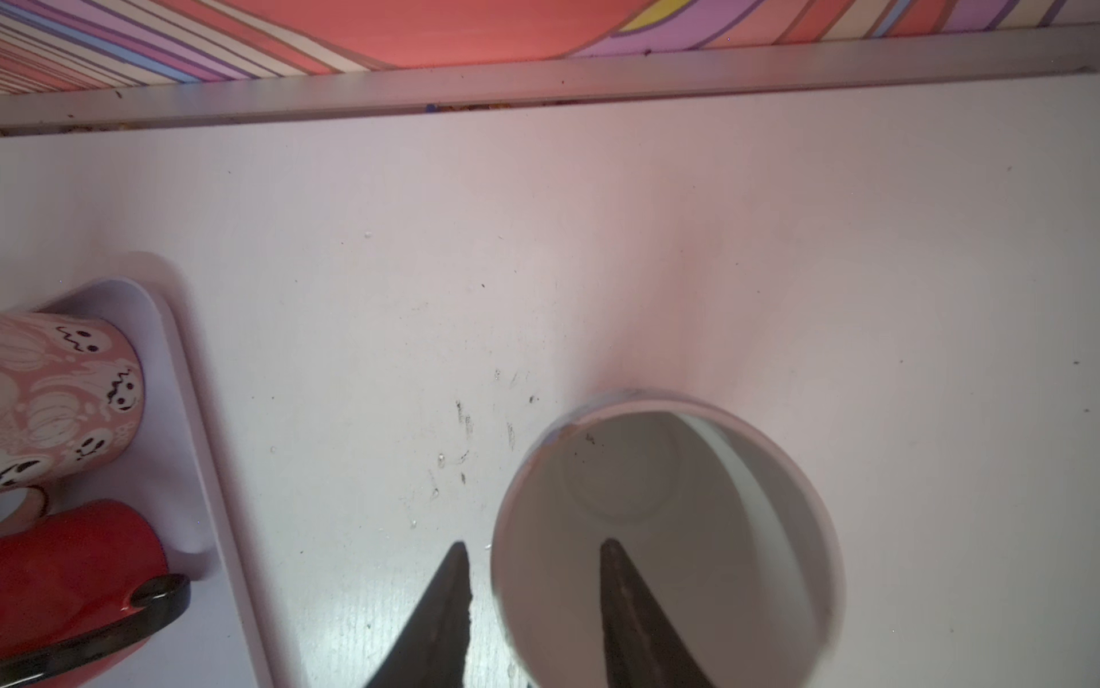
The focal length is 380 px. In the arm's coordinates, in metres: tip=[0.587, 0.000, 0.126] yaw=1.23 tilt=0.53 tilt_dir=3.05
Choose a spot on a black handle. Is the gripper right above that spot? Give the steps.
Black handle: pixel (162, 595)
Going straight down, the gripper lands at: (527, 549)
Gap right in the picture ~ -0.201 m
Gap up in the picture ~ -0.066 m
Picture right, in the arm's axes = (cos(yaw), sin(yaw)) = (cos(1.23), sin(1.23)) = (0.334, 0.942)
Picture up, in the arm's axes = (-sin(yaw), cos(yaw)) = (-0.942, 0.334)
Move = gap right * picture right + gap up * picture up = -0.201 * (0.334, 0.942) + (-0.066) * (-0.942, 0.334) = (-0.005, -0.211) m
New position = tip + move = (0.587, 0.000) + (-0.005, -0.211) = (0.582, -0.211) m
Length of the move = sqrt((-0.005)**2 + (-0.211)**2) = 0.211 m
Lined up (within 0.02 m)? 0.211 >= 0.02, so no
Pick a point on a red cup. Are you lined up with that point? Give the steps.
Red cup: pixel (89, 589)
Going straight down, the gripper lands at: (527, 549)
Gap right in the picture ~ -0.233 m
Gap up in the picture ~ -0.060 m
Picture right, in the arm's axes = (cos(yaw), sin(yaw)) = (cos(1.23), sin(1.23)) = (0.334, 0.942)
Picture up, in the arm's axes = (-sin(yaw), cos(yaw)) = (-0.942, 0.334)
Move = gap right * picture right + gap up * picture up = -0.233 * (0.334, 0.942) + (-0.060) * (-0.942, 0.334) = (-0.021, -0.240) m
New position = tip + move = (0.587, 0.000) + (-0.021, -0.240) = (0.566, -0.240) m
Length of the move = sqrt((-0.021)**2 + (-0.240)**2) = 0.241 m
Lined up (within 0.02 m)? 0.241 >= 0.02, so no
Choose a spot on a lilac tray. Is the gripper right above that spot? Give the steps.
Lilac tray: pixel (208, 651)
Going straight down, the gripper lands at: (527, 549)
Gap right in the picture ~ -0.203 m
Gap up in the picture ~ -0.111 m
Picture right, in the arm's axes = (cos(yaw), sin(yaw)) = (cos(1.23), sin(1.23)) = (0.334, 0.942)
Picture up, in the arm's axes = (-sin(yaw), cos(yaw)) = (-0.942, 0.334)
Move = gap right * picture right + gap up * picture up = -0.203 * (0.334, 0.942) + (-0.111) * (-0.942, 0.334) = (0.037, -0.228) m
New position = tip + move = (0.587, 0.000) + (0.037, -0.228) = (0.624, -0.228) m
Length of the move = sqrt(0.037**2 + (-0.228)**2) = 0.231 m
Lined up (within 0.02 m)? 0.231 >= 0.02, so no
